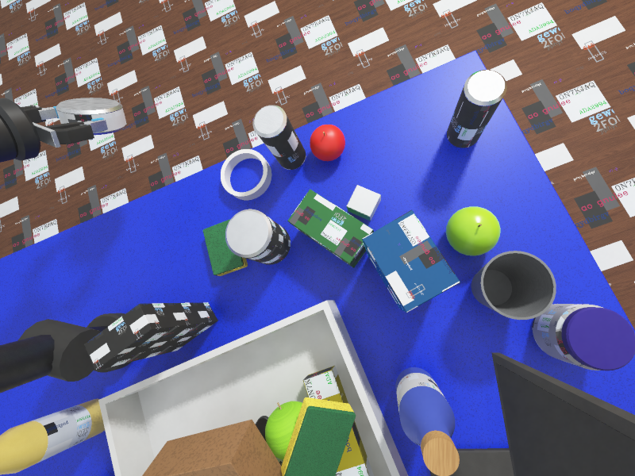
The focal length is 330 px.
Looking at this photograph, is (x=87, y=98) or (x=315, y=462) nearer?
(x=315, y=462)

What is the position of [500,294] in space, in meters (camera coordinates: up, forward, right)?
(-0.087, 0.505, 0.279)

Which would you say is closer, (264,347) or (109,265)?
(264,347)

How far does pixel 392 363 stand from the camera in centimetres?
52.0

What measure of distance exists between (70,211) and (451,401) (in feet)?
5.991

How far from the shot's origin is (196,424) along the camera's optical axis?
56.0 centimetres

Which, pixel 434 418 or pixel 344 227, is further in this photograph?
pixel 344 227

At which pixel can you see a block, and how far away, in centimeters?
(363,202), 54.3 centimeters

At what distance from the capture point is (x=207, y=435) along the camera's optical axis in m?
0.449

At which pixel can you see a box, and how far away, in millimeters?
(409,262), 379 millimeters

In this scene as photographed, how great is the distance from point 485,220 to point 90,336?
24.16 inches

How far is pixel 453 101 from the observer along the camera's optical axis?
0.577m

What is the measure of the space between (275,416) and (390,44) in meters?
1.507

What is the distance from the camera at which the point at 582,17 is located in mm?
1295

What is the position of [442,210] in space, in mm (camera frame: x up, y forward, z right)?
(45, 548, 207)

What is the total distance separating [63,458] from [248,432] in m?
0.439

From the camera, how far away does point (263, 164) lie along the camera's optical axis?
1.968ft

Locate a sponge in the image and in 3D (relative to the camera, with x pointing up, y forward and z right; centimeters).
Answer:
[221,251], at (-2.3, 58.5, -17.1)

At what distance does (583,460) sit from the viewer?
22.0 centimetres

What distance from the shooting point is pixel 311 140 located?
56.5cm
